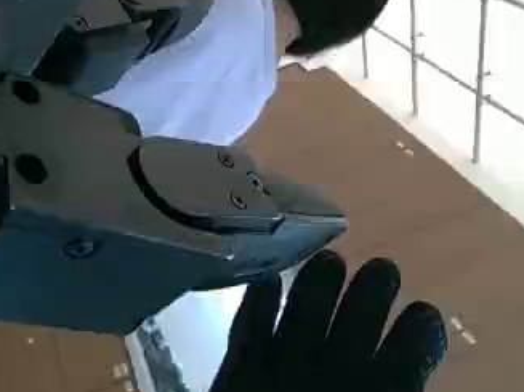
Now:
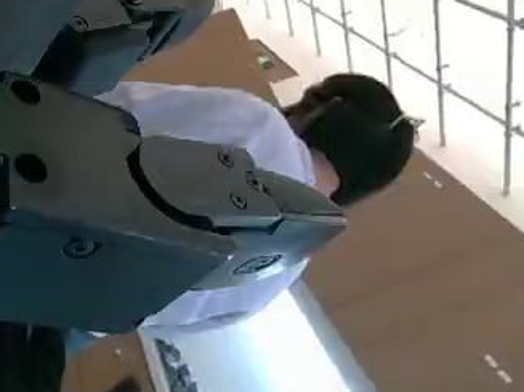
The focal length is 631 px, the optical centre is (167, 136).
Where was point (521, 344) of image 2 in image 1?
[486, 308]
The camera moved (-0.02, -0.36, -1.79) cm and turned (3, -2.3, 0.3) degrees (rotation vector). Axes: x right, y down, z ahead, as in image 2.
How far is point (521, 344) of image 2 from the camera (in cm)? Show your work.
In image 1: (486, 308)
Lens distortion: small
With the camera's turn undone = (486, 308) rotated by (-3, 2.3, -0.3) degrees = (525, 346)
Parallax in x = 525 - 521 = 4 px, too small to triangulate
Depth: about 202.4 cm
